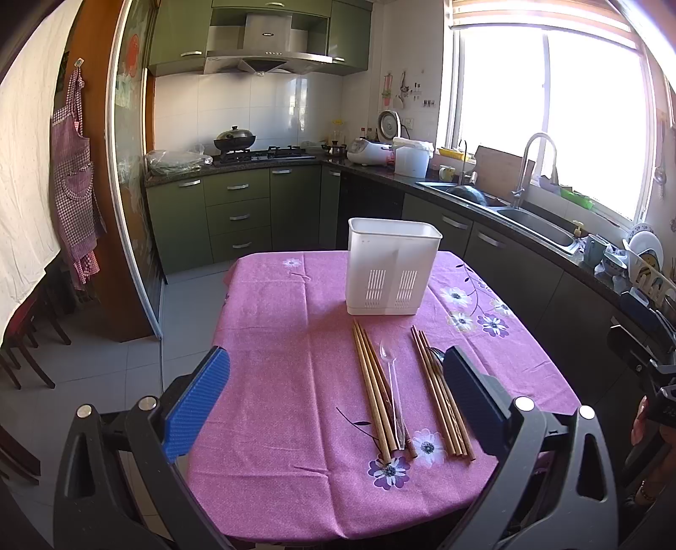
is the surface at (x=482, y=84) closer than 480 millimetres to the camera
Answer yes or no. no
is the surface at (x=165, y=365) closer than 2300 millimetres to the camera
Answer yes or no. yes
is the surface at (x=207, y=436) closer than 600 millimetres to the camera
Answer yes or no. yes
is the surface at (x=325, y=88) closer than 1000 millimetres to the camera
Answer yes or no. no
